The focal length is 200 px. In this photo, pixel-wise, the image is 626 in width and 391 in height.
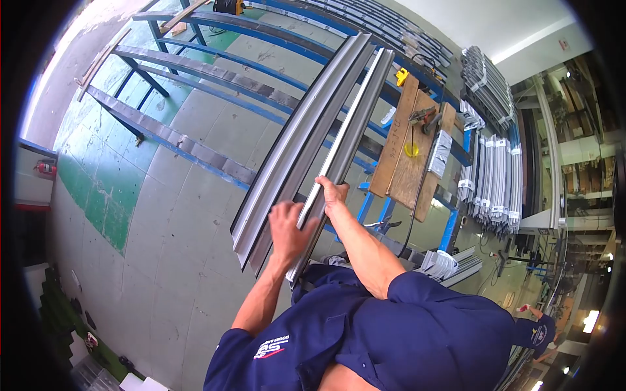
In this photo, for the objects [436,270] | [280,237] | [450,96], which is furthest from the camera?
[450,96]

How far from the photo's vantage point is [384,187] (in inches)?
26.63

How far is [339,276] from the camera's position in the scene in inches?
20.45

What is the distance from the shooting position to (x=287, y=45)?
682 millimetres

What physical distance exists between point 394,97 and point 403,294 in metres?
0.817

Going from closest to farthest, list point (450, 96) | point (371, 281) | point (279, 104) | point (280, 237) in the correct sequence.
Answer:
1. point (371, 281)
2. point (280, 237)
3. point (279, 104)
4. point (450, 96)

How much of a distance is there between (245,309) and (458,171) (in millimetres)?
2249

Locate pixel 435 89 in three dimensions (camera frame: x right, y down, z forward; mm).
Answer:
(623, -586, 867)

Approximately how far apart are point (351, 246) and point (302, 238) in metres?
0.123

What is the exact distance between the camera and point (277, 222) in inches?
19.38

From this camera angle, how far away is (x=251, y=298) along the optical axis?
0.410 metres

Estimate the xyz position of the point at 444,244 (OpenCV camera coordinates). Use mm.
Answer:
(560, 227, 786)

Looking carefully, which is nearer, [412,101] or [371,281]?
[371,281]

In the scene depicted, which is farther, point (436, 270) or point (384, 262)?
point (436, 270)

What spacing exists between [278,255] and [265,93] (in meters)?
0.543

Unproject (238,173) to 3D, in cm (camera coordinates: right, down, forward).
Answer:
(-26.9, -7.0, 59.6)

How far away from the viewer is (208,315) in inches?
46.49

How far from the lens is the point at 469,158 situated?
2.698 feet

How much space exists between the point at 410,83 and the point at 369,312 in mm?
899

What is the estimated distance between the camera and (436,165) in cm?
71.9

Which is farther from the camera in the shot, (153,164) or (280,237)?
(153,164)

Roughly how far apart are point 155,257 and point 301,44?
174.4cm

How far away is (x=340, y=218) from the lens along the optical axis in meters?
0.510
